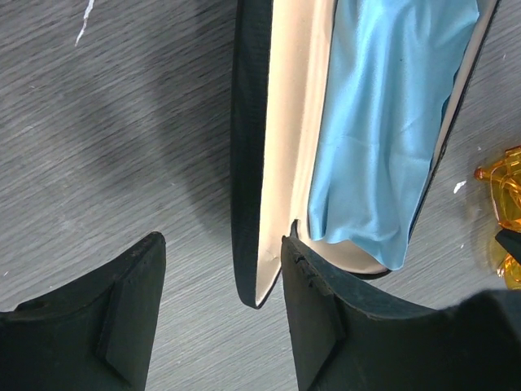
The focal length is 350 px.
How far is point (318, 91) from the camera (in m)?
0.154
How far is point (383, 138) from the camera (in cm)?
15.9
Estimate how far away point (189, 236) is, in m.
0.192
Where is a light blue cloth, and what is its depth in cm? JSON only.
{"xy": [401, 38], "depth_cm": 14.0}
